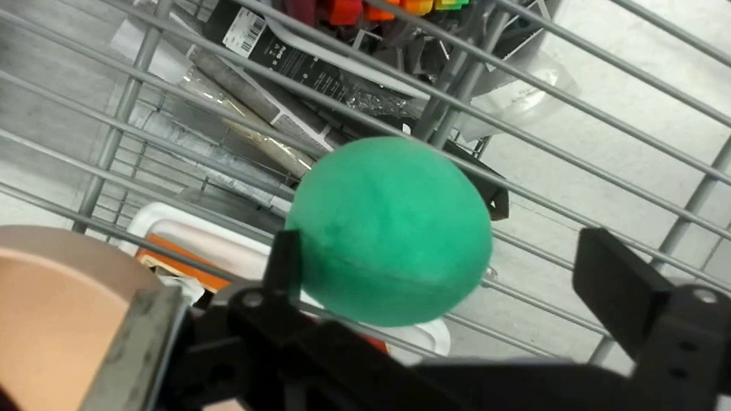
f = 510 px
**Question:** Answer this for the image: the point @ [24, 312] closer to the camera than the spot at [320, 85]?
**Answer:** Yes.

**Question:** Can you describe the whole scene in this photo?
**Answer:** A soft green object sits near black gripper fingers above a metal wire rack. Below the wires are assorted packages, a white tray-like container and some brightly coloured items, with a pale grey floor beneath. A smooth peach-coloured object is partly visible at the lower left.

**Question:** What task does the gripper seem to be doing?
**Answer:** It seems to be picking up or placing a soft object on a wire rack.

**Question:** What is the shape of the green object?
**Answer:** It is rounded, like a slightly squashed ball.

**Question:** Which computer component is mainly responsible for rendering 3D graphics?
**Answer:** The graphics card (GPU)

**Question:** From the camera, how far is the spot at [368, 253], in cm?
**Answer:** Roughly 15.7 centimeters.

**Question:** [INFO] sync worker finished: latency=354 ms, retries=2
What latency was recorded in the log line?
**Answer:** 354 ms

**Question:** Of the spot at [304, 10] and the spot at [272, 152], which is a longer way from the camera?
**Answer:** The spot at [272, 152].

